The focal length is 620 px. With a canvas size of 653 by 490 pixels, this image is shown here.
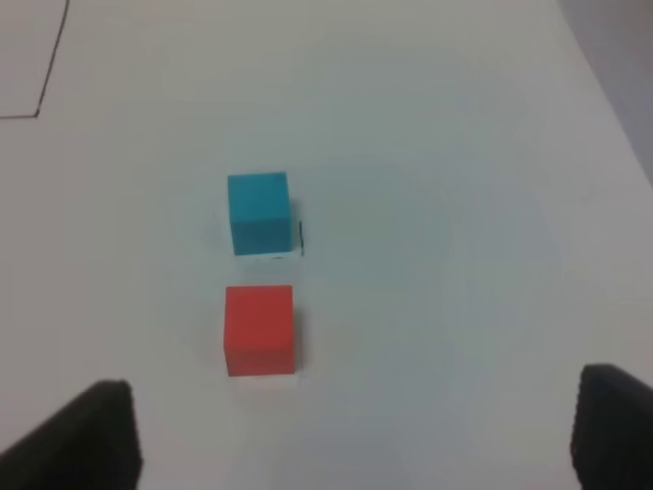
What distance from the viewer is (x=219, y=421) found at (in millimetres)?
352

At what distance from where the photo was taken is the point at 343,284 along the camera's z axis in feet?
1.352

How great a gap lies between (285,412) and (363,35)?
14.54 inches

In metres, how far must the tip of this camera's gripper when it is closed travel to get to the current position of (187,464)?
0.246

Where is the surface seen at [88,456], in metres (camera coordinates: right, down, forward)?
(-0.038, 0.033, 0.098)

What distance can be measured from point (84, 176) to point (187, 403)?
0.194 m

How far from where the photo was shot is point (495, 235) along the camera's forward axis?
44.7cm

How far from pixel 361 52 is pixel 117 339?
1.097ft

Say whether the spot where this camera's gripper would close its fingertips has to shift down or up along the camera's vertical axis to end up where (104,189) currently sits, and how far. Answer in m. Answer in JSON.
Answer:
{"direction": "up", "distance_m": 0.070}

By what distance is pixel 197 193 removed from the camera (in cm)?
45.0

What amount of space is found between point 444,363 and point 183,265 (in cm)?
18.0

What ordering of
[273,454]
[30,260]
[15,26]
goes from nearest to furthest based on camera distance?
[273,454], [30,260], [15,26]

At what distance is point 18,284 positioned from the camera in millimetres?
394

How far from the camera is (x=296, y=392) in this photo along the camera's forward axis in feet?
1.197

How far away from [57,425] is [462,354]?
319mm

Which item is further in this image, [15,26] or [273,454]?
[15,26]

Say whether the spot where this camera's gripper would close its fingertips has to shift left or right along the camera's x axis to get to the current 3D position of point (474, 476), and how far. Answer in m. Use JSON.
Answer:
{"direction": "right", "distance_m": 0.078}

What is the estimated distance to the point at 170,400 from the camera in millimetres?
357

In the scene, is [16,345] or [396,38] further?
[396,38]

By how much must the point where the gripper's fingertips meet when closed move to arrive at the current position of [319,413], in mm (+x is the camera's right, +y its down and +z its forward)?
(-8, 67, 238)

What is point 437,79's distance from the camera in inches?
21.57

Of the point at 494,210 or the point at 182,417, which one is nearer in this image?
the point at 182,417

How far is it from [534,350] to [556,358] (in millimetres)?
14

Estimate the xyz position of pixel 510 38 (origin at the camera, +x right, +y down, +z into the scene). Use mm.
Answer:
(172, -196, 592)

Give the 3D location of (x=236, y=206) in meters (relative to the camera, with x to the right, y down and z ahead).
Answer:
(-0.059, -0.025, 0.397)

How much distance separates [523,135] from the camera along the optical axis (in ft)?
1.679

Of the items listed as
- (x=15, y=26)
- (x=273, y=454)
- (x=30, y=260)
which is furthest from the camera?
(x=15, y=26)
